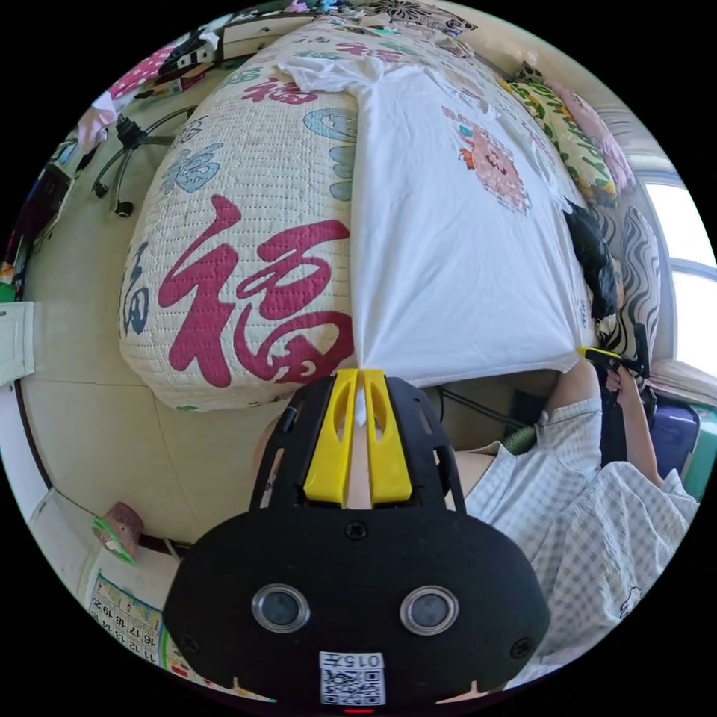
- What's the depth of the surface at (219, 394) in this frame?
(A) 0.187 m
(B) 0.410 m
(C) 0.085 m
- A
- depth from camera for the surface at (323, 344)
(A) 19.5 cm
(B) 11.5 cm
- A
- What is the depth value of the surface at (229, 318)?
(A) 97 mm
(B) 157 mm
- B
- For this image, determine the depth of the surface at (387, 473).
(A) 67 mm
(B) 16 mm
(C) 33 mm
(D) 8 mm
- A
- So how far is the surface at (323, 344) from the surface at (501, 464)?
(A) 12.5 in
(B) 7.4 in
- A
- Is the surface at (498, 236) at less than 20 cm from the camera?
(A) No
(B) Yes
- A
